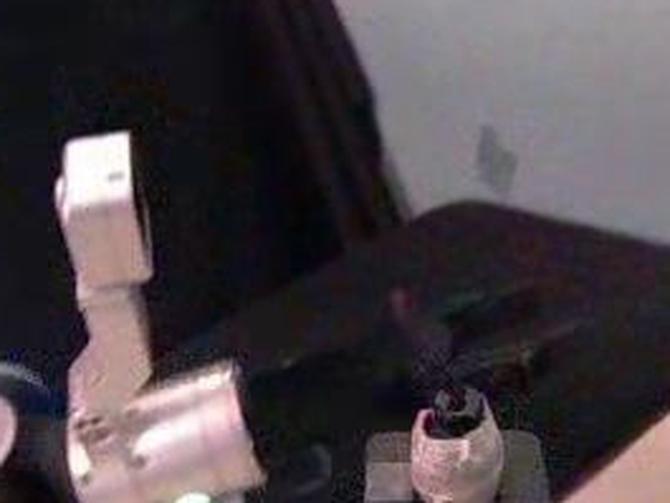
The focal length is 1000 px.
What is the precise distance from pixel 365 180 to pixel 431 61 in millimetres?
208

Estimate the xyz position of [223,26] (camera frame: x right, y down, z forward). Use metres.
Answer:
(-0.113, -0.232, 1.016)

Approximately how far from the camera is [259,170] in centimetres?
106.2

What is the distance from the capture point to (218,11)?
101.2cm

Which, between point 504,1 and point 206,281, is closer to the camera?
point 504,1

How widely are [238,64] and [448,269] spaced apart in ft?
1.10

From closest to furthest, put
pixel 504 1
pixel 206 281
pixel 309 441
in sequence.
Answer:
pixel 309 441 → pixel 504 1 → pixel 206 281

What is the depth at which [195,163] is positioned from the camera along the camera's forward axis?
1.03 meters

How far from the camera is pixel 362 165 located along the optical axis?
3.556ft

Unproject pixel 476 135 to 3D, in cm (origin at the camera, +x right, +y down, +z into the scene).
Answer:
(13.2, -10.9, 91.4)

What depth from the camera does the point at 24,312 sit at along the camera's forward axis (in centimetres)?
97.9

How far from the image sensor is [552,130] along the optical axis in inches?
31.90

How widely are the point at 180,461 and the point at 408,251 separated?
0.53 meters

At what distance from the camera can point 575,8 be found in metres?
0.71

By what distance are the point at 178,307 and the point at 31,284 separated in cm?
14.9

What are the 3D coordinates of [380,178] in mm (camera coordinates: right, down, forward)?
(52, -82, 1096)

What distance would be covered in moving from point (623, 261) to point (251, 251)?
1.479 ft

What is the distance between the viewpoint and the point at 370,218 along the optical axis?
110.3 centimetres

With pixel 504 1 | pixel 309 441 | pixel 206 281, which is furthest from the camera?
pixel 206 281

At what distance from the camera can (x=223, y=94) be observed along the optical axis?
103.0 cm

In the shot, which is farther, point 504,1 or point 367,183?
point 367,183

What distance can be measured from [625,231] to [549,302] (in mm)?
102
